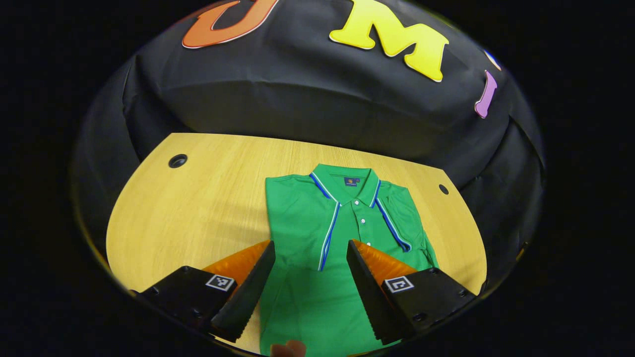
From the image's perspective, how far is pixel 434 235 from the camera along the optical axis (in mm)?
266

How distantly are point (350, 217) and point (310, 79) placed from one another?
13.56 inches

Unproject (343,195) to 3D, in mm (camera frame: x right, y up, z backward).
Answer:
(51, -33, -298)

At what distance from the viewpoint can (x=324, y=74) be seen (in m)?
0.28

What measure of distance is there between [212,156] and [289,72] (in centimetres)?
28.0

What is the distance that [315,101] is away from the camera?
33.6cm

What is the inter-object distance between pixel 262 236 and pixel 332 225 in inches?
4.34

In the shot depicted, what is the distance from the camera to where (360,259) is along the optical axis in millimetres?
107

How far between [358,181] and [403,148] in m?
0.25

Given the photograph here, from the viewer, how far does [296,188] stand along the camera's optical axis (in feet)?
0.95

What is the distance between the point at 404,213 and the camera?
289 mm

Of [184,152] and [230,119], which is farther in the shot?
[230,119]

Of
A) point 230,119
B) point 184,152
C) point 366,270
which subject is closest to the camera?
point 366,270

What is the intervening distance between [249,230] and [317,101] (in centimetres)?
34.0

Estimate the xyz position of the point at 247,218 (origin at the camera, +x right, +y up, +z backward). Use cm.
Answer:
(-10.7, -6.7, -22.3)

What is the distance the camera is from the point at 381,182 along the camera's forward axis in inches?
14.17

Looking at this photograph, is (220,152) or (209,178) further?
(220,152)

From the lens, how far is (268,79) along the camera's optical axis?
11.13 inches

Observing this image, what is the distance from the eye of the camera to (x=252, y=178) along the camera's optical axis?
28.8cm

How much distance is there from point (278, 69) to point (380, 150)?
39.6 cm

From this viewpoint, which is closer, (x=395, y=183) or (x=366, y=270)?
(x=366, y=270)

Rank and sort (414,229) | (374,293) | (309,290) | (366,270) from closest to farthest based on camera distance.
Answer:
(374,293), (366,270), (309,290), (414,229)

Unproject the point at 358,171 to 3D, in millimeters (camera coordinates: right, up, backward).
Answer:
(99, 24, -364)
